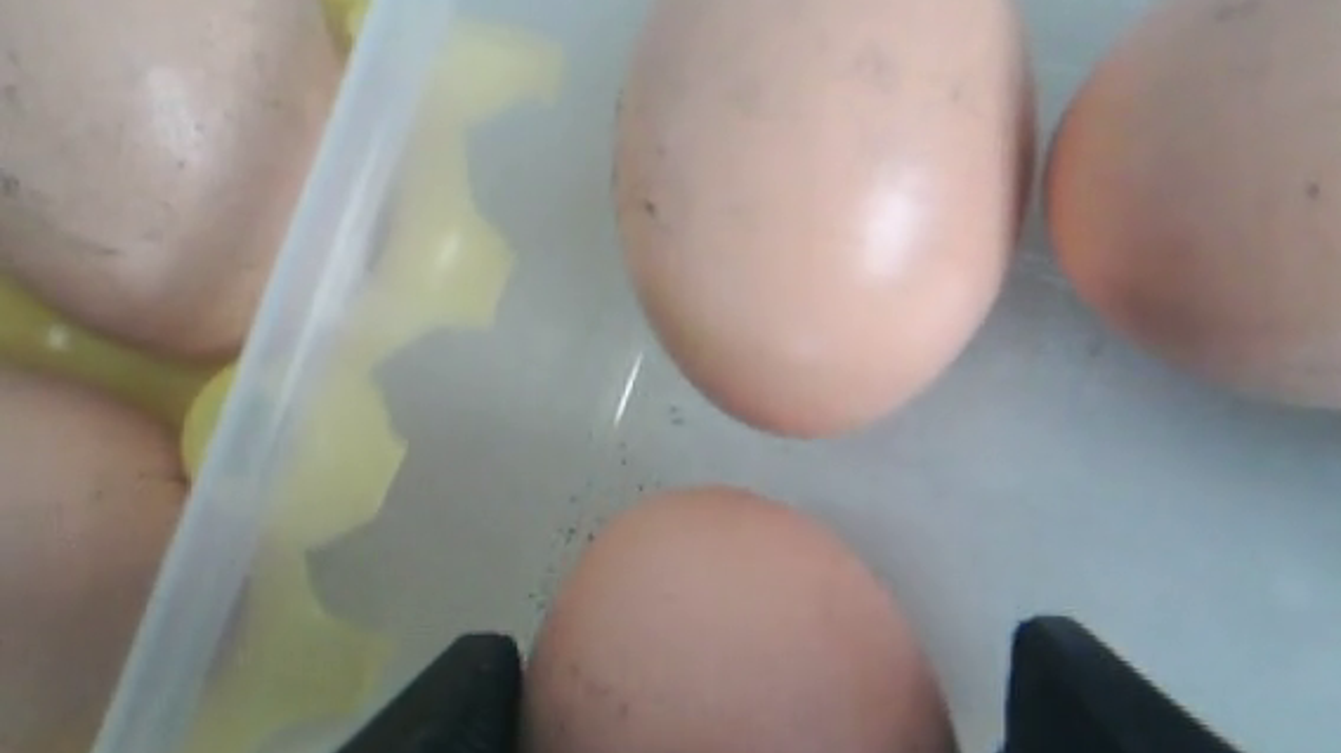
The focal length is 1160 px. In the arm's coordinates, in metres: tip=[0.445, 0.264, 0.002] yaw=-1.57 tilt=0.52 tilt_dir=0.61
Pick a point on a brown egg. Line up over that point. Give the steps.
Brown egg: at (1278, 197)
Where the gripper would land: (766, 714)
Gap right in the image ≈ 0.045 m
Gap up in the image ≈ 0.047 m
Image right, in the arm's axes = (cos(yaw), sin(yaw)) = (cos(-1.57), sin(-1.57)) = (0.001, -1.000)
Image up, in the arm's axes = (-sin(yaw), cos(yaw)) = (1.000, 0.001)
Move = gap right × image right + gap up × image up = 0.045 × (0.001, -1.000) + 0.047 × (1.000, 0.001) = (0.047, -0.045) m
New position = tip + move = (0.445, 0.264) + (0.047, -0.045) = (0.492, 0.219) m
Distance to move = √(0.047² + (-0.045)²) = 0.065 m
Lined up to begin with (within 0.02 m)? 0.065 ≥ 0.02, so no
